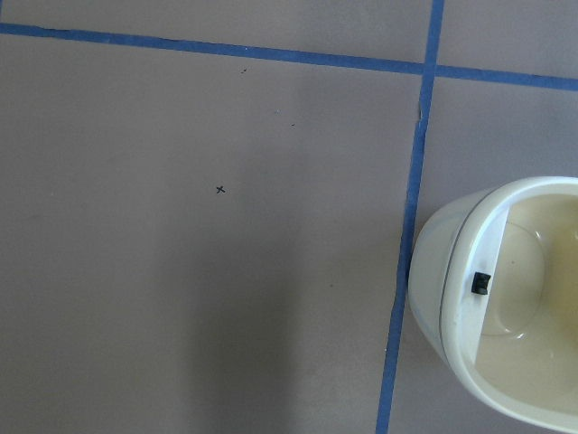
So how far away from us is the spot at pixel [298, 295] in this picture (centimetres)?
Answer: 36.5 cm
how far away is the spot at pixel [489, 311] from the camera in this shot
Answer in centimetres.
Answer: 35.1 cm
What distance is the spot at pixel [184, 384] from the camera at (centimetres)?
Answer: 37.0 cm
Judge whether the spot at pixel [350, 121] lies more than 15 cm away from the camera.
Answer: yes
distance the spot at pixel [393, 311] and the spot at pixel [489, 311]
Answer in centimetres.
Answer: 8.0 cm
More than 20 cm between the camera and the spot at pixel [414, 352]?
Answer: yes
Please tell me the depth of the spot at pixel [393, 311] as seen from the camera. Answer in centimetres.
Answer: 36.0 cm
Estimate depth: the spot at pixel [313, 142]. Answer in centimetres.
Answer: 36.6 cm
